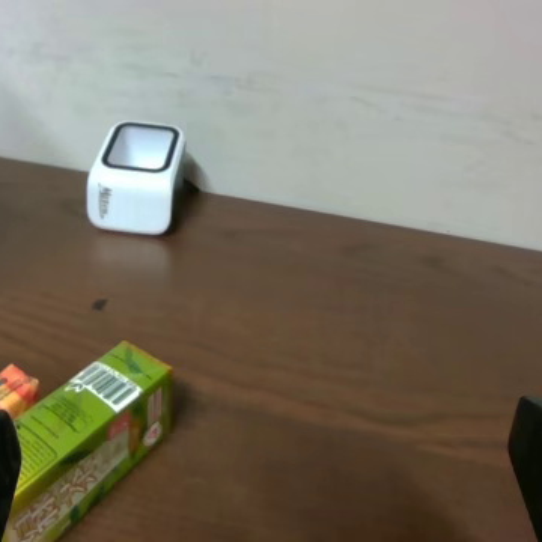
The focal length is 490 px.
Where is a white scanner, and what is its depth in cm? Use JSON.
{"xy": [136, 170], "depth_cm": 48.4}
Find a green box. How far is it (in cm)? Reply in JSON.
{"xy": [94, 428], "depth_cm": 22.1}
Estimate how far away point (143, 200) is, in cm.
48.0
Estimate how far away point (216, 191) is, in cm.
61.0
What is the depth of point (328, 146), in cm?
55.1
